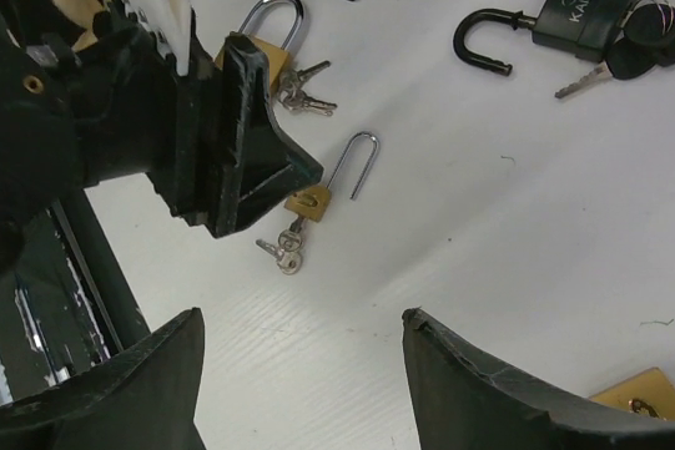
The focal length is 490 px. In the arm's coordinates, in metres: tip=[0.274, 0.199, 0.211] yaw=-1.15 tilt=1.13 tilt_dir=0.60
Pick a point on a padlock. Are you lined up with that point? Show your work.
Padlock: pixel (280, 56)
Where the gripper would land if lowered vertically: (408, 344)
Error right in the picture ≈ -0.091 m
Error up in the picture ≈ 0.234 m
Picture right, in the arm's axes = (cos(yaw), sin(yaw)) = (cos(-1.15), sin(-1.15)) = (0.408, -0.913)
Picture up, in the arm's axes = (-sin(yaw), cos(yaw)) = (0.913, 0.408)
Move = error right × picture right + error up × picture up = -0.091 × (0.408, -0.913) + 0.234 × (0.913, 0.408) = (0.177, 0.179) m
New position = tip + move = (0.274, 0.199) + (0.177, 0.179) = (0.451, 0.378) m
Distance to move = √(0.177² + 0.179²) = 0.252 m
Lined up (within 0.02 m)? 0.252 ≥ 0.02, so no
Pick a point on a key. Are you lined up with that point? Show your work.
Key: pixel (288, 261)
Where the gripper would land if lowered vertically: (408, 344)
Error right in the picture ≈ -0.088 m
Error up in the picture ≈ 0.065 m
Picture right, in the arm's axes = (cos(yaw), sin(yaw)) = (cos(-1.15), sin(-1.15)) = (0.408, -0.913)
Picture up, in the arm's axes = (-sin(yaw), cos(yaw)) = (0.913, 0.408)
Move = error right × picture right + error up × picture up = -0.088 × (0.408, -0.913) + 0.065 × (0.913, 0.408) = (0.023, 0.107) m
New position = tip + move = (0.274, 0.199) + (0.023, 0.107) = (0.297, 0.306) m
Distance to move = √(0.023² + 0.107²) = 0.109 m
Lined up (within 0.02 m)? 0.109 ≥ 0.02, so no
